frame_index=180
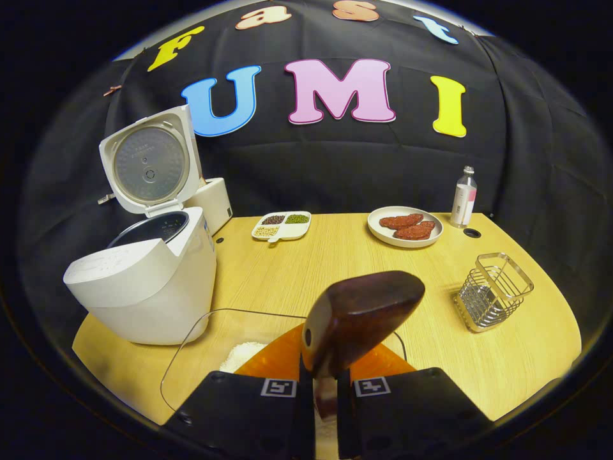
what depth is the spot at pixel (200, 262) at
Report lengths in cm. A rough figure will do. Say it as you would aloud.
thirty centimetres
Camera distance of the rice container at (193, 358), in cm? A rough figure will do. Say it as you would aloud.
twenty-two centimetres
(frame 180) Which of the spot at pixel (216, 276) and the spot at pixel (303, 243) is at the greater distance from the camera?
the spot at pixel (303, 243)
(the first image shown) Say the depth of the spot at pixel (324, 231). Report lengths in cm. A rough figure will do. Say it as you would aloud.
fifty-six centimetres
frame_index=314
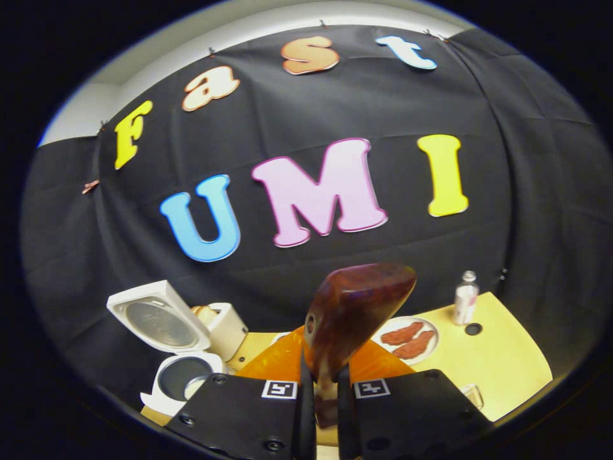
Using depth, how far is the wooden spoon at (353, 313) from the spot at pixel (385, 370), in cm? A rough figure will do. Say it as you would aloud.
five centimetres
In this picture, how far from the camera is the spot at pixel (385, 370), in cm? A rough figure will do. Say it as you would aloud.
seven centimetres
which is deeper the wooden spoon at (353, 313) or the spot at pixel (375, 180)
the spot at pixel (375, 180)
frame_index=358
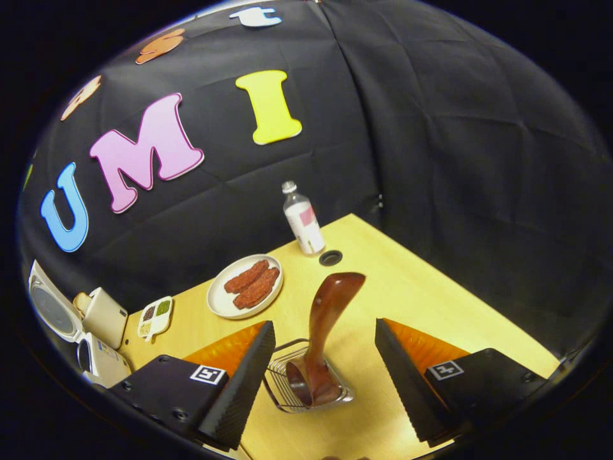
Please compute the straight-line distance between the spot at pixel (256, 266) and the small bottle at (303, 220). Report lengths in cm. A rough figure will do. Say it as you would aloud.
eighteen centimetres
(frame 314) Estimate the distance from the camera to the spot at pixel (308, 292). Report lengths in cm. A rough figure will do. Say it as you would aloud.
seventy centimetres
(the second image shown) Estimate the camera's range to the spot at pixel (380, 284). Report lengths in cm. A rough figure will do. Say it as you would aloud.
six centimetres
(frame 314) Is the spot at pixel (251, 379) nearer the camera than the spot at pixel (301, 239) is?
yes
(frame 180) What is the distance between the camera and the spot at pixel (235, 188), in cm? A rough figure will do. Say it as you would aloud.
seventy-two centimetres
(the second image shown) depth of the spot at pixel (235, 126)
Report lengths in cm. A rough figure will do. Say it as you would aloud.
fifty-seven centimetres
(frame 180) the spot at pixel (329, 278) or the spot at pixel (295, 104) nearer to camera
the spot at pixel (329, 278)
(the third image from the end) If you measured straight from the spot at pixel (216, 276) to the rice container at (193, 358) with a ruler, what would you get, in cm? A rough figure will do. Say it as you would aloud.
twenty-two centimetres
